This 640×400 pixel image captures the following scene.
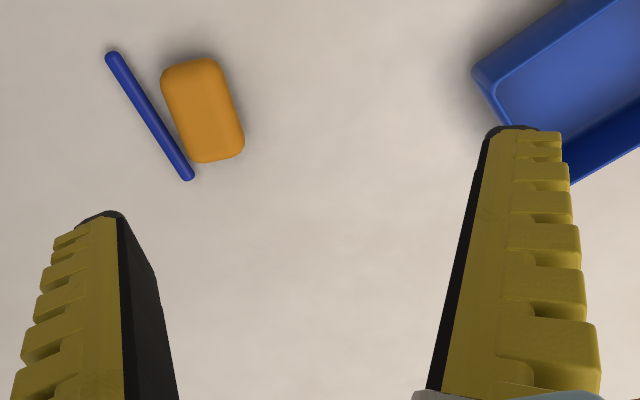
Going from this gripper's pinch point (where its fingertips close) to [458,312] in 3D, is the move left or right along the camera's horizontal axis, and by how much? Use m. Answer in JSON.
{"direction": "right", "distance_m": 0.027}

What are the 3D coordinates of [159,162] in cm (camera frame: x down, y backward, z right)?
(-3.5, -42.5, -15.1)

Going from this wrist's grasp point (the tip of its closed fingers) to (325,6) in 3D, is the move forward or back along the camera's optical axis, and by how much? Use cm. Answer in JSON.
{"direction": "forward", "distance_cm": 21.7}

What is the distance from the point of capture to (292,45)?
37.2 cm

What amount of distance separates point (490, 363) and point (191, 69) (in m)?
0.338

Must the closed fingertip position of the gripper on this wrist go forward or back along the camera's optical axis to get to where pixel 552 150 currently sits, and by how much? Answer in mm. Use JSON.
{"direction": "back", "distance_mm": 32}

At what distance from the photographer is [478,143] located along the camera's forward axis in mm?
417

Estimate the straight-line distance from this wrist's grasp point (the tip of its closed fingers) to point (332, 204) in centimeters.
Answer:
30.9

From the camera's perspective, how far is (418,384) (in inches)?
23.15

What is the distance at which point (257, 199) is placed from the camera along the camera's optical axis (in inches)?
17.55

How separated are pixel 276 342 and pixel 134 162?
27.0 cm

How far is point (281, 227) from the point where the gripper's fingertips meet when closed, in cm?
32.5

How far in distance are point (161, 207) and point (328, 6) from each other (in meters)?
0.247

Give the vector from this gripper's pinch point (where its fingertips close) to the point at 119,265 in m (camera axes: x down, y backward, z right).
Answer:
(0.013, 0.028, -0.046)

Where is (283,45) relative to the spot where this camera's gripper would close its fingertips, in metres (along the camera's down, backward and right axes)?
(-0.130, -0.231, -0.026)

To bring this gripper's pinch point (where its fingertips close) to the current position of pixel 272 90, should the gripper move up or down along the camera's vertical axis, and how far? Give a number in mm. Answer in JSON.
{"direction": "up", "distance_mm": 98}

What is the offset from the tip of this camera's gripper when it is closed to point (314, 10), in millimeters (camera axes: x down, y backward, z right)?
(-153, -218, 0)

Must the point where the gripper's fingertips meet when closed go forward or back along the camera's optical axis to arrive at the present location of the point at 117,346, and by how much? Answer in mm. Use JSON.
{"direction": "back", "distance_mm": 54}

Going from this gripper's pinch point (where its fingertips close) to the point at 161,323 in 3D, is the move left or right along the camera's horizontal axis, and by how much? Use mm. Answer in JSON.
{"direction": "left", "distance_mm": 39}

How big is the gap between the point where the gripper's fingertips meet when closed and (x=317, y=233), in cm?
32.8
